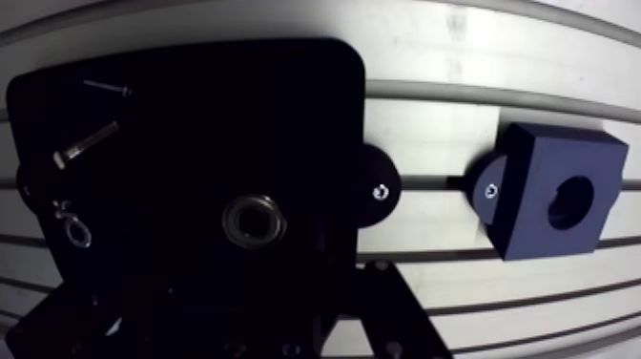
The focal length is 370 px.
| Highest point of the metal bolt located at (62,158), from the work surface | 0.02 m |
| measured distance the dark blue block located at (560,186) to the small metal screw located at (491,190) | 0.05 m |
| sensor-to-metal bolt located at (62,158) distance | 0.16 m |
